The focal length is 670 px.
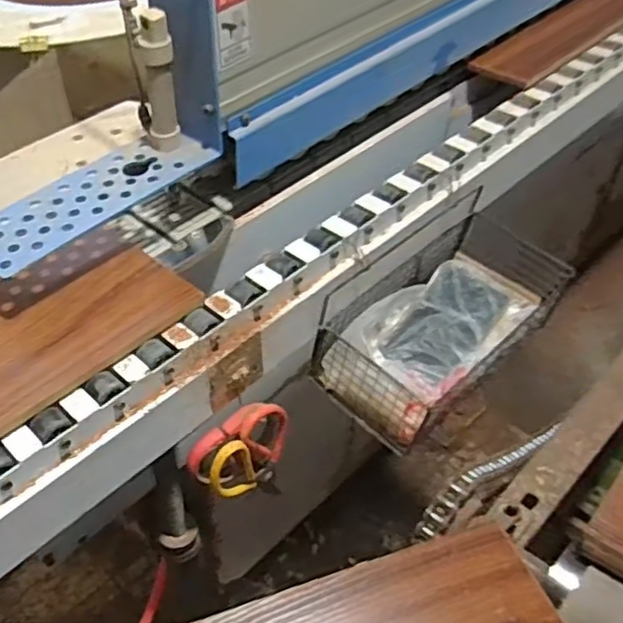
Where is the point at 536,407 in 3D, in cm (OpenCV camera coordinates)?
(52.0, 23.1, 165.5)

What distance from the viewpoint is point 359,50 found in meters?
0.730

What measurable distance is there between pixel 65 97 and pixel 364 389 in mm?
2228

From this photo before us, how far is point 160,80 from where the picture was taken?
0.571m

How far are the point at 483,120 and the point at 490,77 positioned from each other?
0.311 feet

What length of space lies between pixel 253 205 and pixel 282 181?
46 mm

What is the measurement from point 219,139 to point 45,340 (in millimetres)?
235

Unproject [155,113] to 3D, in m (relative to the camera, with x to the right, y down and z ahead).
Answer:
(-0.141, -0.175, 0.589)

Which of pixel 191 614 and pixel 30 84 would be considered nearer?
pixel 191 614

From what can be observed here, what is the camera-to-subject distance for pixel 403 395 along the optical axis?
25.25 inches

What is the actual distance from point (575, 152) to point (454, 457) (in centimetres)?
73.2

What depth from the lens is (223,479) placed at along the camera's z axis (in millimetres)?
659

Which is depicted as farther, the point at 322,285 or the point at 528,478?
the point at 528,478

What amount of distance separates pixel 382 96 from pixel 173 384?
43.5 cm

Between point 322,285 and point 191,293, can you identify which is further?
point 322,285

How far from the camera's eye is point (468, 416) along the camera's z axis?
5.459 feet

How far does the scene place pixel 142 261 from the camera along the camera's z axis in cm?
57.4

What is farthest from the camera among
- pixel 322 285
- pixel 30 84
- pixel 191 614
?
pixel 30 84

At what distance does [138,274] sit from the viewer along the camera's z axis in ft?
1.850

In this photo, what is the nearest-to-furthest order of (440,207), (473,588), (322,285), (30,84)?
(473,588) → (322,285) → (440,207) → (30,84)

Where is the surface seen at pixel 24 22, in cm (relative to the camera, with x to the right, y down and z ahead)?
(-43.9, -43.9, 99.0)

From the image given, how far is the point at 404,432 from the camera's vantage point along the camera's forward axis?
66.1 cm

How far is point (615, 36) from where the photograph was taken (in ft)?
3.223
